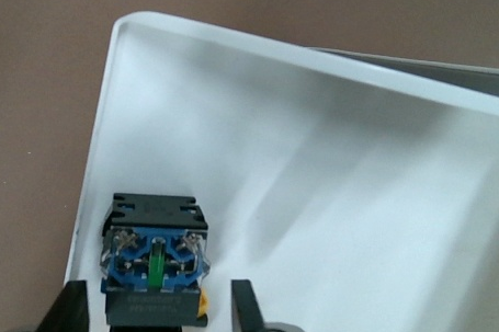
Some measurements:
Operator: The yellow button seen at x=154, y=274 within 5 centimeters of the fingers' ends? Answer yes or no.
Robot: Yes.
